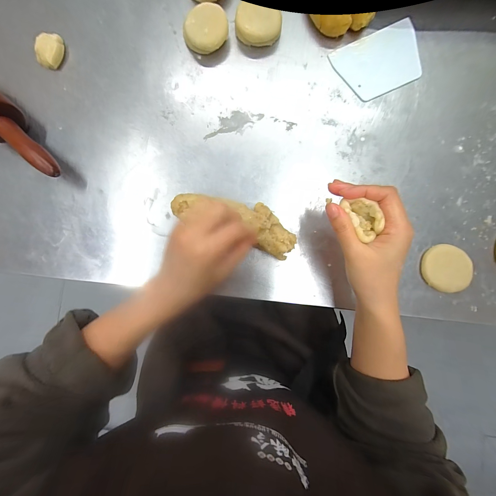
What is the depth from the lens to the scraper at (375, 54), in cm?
34.4
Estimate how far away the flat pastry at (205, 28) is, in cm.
33.6
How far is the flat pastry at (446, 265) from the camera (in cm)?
32.2
